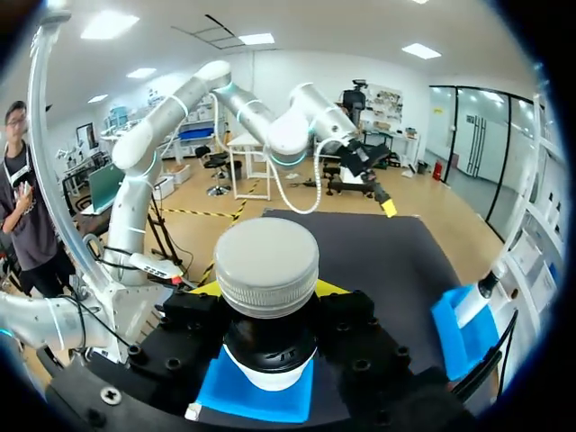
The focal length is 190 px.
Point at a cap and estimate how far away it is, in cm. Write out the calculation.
Location: (266, 256)
Edges: (215, 268), (318, 268)
Apparent span = 318 - 215 = 103 px
True span ≈ 4.1 cm
Depth = focal length * true span / apparent span = 190 * 4.1 / 103 = 7.6 cm
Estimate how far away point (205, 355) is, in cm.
5.6
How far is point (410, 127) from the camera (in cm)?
345.0
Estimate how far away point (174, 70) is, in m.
3.219
